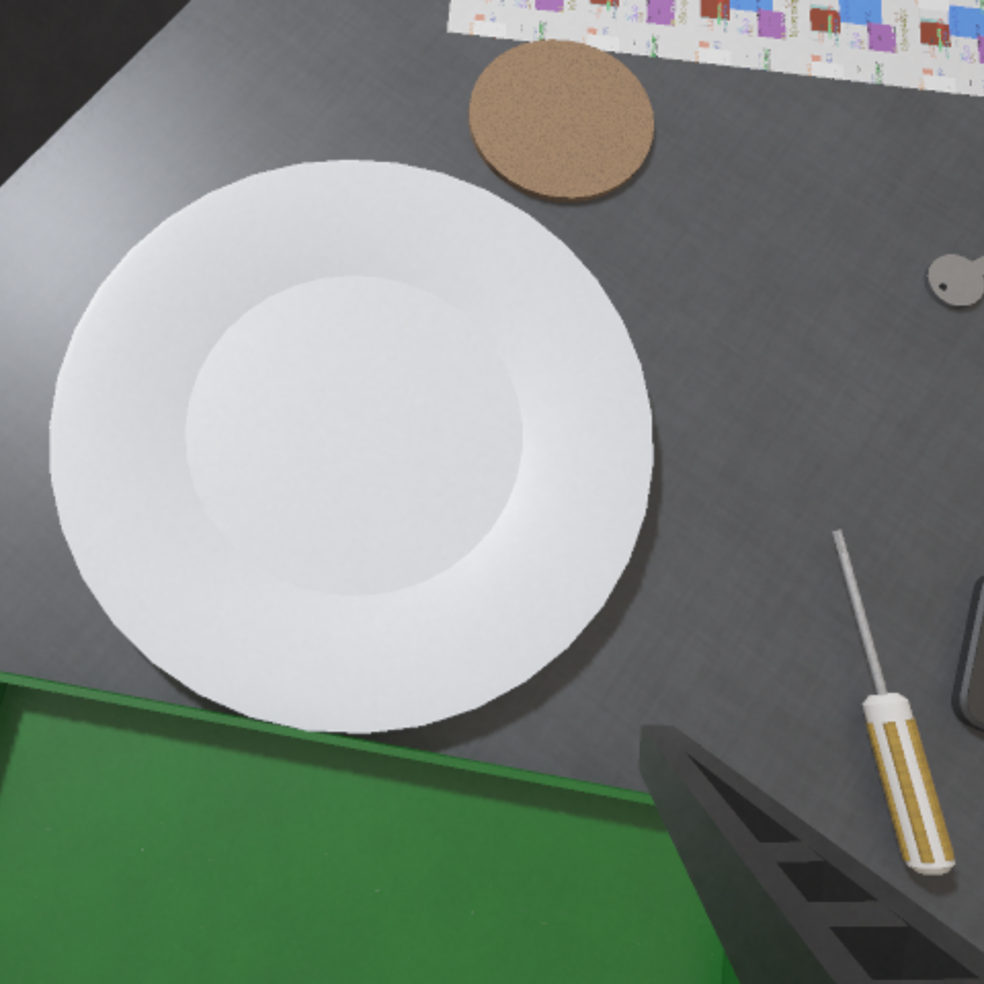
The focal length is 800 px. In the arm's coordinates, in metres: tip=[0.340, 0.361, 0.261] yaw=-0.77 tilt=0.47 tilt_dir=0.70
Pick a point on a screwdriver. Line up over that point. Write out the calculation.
Screwdriver: pixel (900, 757)
Where the gripper would land: (343, 715)
Error right in the image ≈ 0.220 m
Error up in the image ≈ -0.018 m
Image right, in the arm's axes = (cos(yaw), sin(yaw)) = (cos(-0.77), sin(-0.77)) = (0.718, -0.696)
Image up, in the arm's axes = (-sin(yaw), cos(yaw)) = (0.696, 0.718)
Move = error right × image right + error up × image up = 0.220 × (0.718, -0.696) + (-0.018) × (0.696, 0.718) = (0.145, -0.166) m
Goal = tip + move = (0.340, 0.361) + (0.145, -0.166) = (0.485, 0.195) m
Length of the move = √(0.145² + (-0.166)²) = 0.220 m
Lined up before moving (within 0.02 m)? 0.220 ≥ 0.02, so no
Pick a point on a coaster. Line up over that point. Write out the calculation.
Coaster: pixel (560, 119)
Where the gripper would land: (343, 715)
Error right in the image ≈ 0.108 m
Error up in the image ≈ 0.284 m
Image right, in the arm's axes = (cos(yaw), sin(yaw)) = (cos(-0.77), sin(-0.77)) = (0.718, -0.696)
Image up, in the arm's axes = (-sin(yaw), cos(yaw)) = (0.696, 0.718)
Move = error right × image right + error up × image up = 0.108 × (0.718, -0.696) + 0.284 × (0.696, 0.718) = (0.275, 0.129) m
Goal = tip + move = (0.340, 0.361) + (0.275, 0.129) = (0.615, 0.490) m
Length of the move = √(0.275² + 0.129²) = 0.304 m
Lined up before moving (within 0.02 m)? 0.304 ≥ 0.02, so no
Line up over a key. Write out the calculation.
Key: pixel (962, 277)
Where the gripper would land: (343, 715)
Error right in the image ≈ 0.297 m
Error up in the image ≈ 0.199 m
Image right, in the arm's axes = (cos(yaw), sin(yaw)) = (cos(-0.77), sin(-0.77)) = (0.718, -0.696)
Image up, in the arm's axes = (-sin(yaw), cos(yaw)) = (0.696, 0.718)
Move = error right × image right + error up × image up = 0.297 × (0.718, -0.696) + 0.199 × (0.696, 0.718) = (0.352, -0.064) m
Goal = tip + move = (0.340, 0.361) + (0.352, -0.064) = (0.692, 0.297) m
Length of the move = √(0.352² + (-0.064)²) = 0.358 m
Lined up before moving (within 0.02 m)? 0.358 ≥ 0.02, so no
